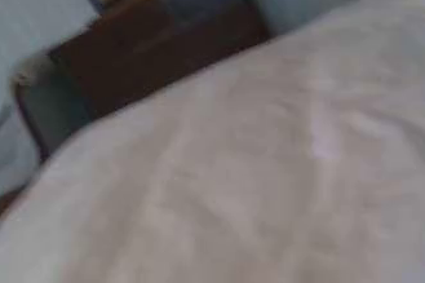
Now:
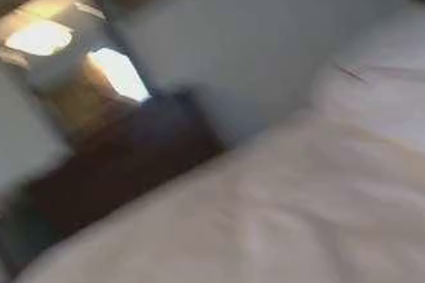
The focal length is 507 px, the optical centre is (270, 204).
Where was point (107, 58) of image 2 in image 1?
out of view
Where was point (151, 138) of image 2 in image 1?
[192, 10]
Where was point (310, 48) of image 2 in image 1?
out of view
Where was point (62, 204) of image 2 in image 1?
[96, 77]
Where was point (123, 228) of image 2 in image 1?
[162, 112]
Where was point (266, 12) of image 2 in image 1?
out of view
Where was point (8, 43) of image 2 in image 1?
out of view
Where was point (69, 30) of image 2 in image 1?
out of view
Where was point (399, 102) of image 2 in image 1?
out of view
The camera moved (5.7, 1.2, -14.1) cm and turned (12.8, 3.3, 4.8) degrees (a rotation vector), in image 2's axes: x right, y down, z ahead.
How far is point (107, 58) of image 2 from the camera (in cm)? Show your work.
Same point in image 1: out of view, so can't triangulate
Estimated depth ≈ 305.7 cm
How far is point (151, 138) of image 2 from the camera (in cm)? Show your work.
Same point in image 1: (192, 10)
Lens distortion: small
With the camera's turn undone = (192, 10) rotated by (-12.8, -3.3, -4.8) degrees = (156, 138)
Parallax in x = 156 - 151 = 5 px, too small to triangulate
Estimated depth ≈ 280.9 cm
